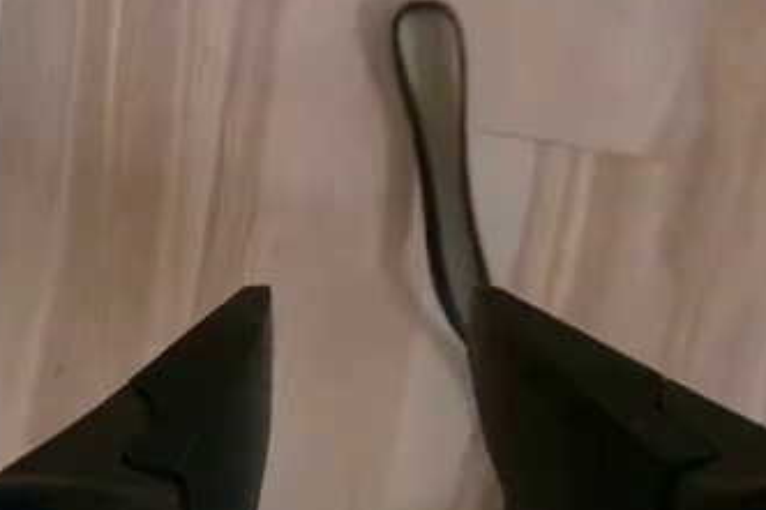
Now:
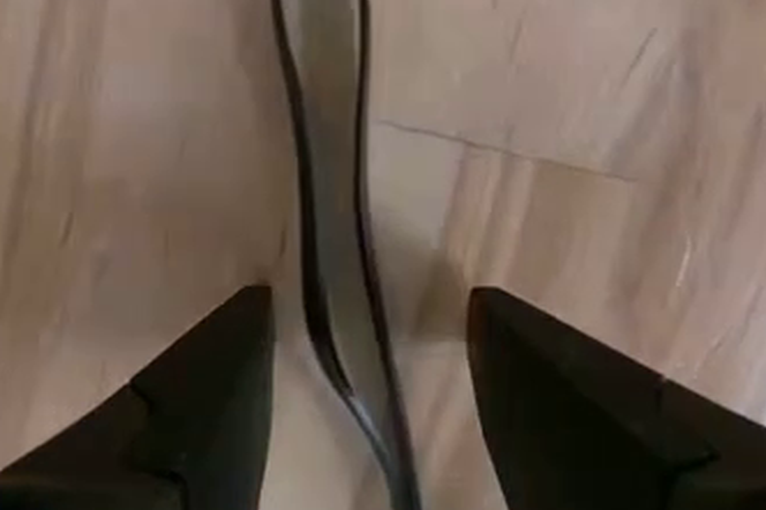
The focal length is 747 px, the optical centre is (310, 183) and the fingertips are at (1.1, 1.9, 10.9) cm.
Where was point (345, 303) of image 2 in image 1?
[462, 274]
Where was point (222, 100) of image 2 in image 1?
[360, 121]
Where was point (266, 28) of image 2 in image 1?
[389, 67]
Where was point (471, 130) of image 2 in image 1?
[543, 131]
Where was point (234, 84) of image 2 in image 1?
[368, 109]
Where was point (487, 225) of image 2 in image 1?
[561, 206]
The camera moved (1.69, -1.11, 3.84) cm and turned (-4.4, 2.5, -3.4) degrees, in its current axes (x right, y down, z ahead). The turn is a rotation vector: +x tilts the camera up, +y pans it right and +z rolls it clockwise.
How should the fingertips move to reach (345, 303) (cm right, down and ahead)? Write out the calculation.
Match in image 1: (462, 274)
Lens distortion: small
Corrected for the turn = (462, 274) rotated by (4.4, -2.5, 3.4) degrees = (424, 224)
Parallax in x = 424 - 345 = 79 px
Pixels from centre = 424 - 310 = 114 px
Depth = (focal length · move right - pixels from centre · move ahead) / parallax = (747 · 1.69 - 114 · 3.84) / 79 = (1262.43 - 437.76) / 79 = 824.67 / 79 = 10.4 cm
Right of the camera = (x - centre x) · depth / focal length = (345 - 310) · 10.4 / 747 = 0.5 cm
Down from the camera = (y - centre y) · depth / focal length = (303 - 183) · 10.4 / 747 = 1.7 cm
Offset = (right, down, depth) - fingertips = (0.5, 1.7, 10.4) - (1.1, 1.9, 10.9) = (-0.6, -0.2, -0.5) cm
Between the fingers? yes
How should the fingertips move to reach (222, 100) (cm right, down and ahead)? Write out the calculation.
Match in image 1: (360, 121)
Lens distortion: small
Corrected for the turn = (360, 121) rotated by (4.4, -2.5, 3.4) degrees = (333, 65)
Parallax in x = 333 - 222 = 111 px
Pixels from centre = 333 - 310 = 23 px
Depth = (focal length · move right - pixels from centre · move ahead) / parallax = (747 · 1.69 - 23 · 3.84) / 111 = (1262.43 - 88.32) / 111 = 1174.11 / 111 = 10.6 cm
Right of the camera = (x - centre x) · depth / focal length = (222 - 310) · 10.6 / 747 = -1.2 cm
Down from the camera = (y - centre y) · depth / focal length = (100 - 183) · 10.6 / 747 = -1.2 cm
Offset = (right, down, depth) - fingertips = (-1.2, -1.2, 10.6) - (1.1, 1.9, 10.9) = (-2.3, -3.1, -0.3) cm
Between the fingers? no
